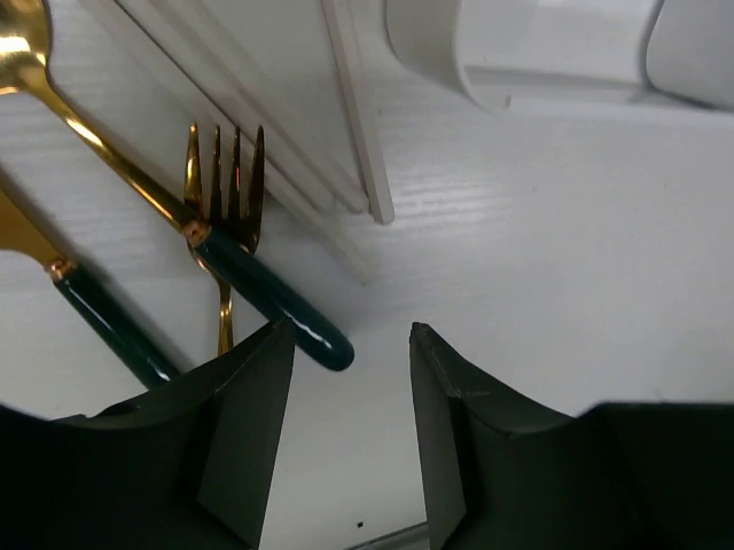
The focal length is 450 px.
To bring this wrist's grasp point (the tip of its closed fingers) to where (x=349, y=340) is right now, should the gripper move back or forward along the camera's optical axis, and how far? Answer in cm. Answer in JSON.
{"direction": "forward", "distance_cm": 3.8}

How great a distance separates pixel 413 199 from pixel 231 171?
0.221 ft

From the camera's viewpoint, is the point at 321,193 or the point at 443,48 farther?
the point at 321,193

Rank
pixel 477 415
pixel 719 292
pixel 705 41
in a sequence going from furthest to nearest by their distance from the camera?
pixel 719 292 → pixel 705 41 → pixel 477 415

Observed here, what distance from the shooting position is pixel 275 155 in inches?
5.55

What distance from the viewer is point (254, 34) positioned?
0.397 ft

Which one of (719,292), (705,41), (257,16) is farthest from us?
(719,292)

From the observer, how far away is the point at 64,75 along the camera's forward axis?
0.112 meters

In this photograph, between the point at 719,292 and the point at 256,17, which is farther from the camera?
the point at 719,292

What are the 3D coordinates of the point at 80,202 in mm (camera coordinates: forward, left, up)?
(130, 83, 22)

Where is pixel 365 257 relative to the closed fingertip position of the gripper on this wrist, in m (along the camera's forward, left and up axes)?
(0.027, -0.005, 0.025)

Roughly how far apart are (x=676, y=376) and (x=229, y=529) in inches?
14.52

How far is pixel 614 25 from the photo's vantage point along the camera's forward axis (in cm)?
15.4

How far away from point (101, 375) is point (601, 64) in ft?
0.707

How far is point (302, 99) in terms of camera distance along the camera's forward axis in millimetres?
135

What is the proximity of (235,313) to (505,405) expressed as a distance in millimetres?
118

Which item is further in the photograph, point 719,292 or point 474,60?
point 719,292

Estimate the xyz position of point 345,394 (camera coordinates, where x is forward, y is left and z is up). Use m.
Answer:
(0.220, 0.010, -0.056)

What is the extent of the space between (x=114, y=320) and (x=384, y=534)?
0.862ft

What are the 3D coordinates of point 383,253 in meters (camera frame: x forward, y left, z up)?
(0.179, -0.007, 0.010)

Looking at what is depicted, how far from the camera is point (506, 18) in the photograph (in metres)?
0.140

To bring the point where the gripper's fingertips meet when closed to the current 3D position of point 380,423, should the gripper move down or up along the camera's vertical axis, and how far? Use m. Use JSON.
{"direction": "down", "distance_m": 0.061}

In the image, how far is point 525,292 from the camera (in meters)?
0.223

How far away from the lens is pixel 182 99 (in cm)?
12.3

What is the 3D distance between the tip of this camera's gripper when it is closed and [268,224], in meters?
0.045

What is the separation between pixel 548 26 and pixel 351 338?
0.138 meters

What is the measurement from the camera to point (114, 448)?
0.157 ft
